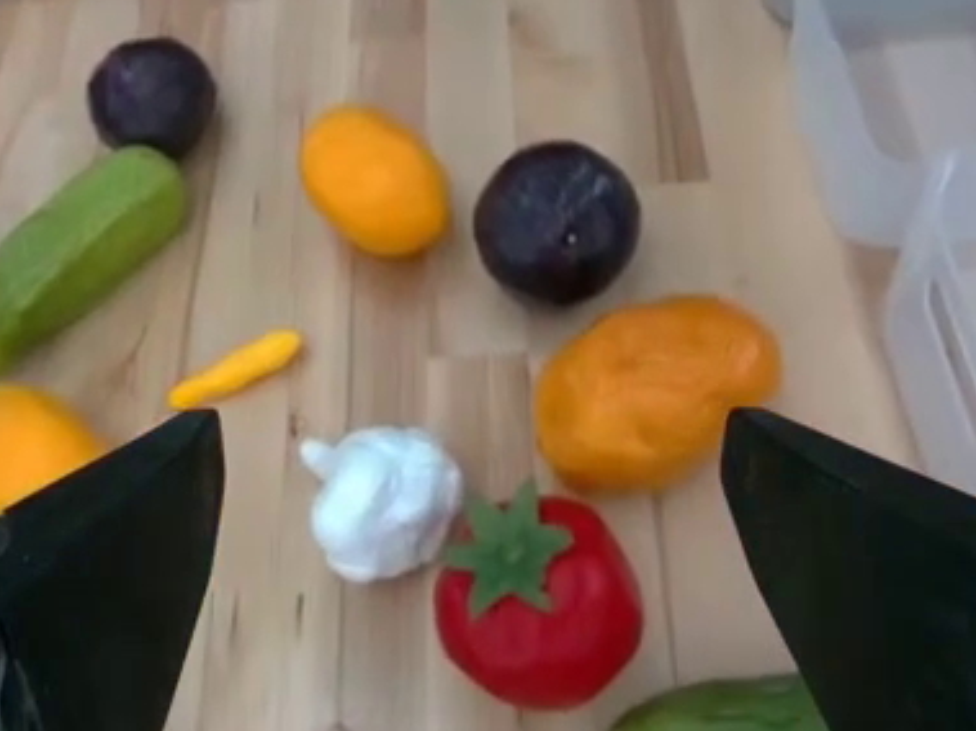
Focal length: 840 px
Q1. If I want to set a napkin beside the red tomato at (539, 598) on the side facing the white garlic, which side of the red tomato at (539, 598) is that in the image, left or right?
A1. left

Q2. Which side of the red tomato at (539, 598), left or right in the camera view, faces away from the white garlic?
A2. right

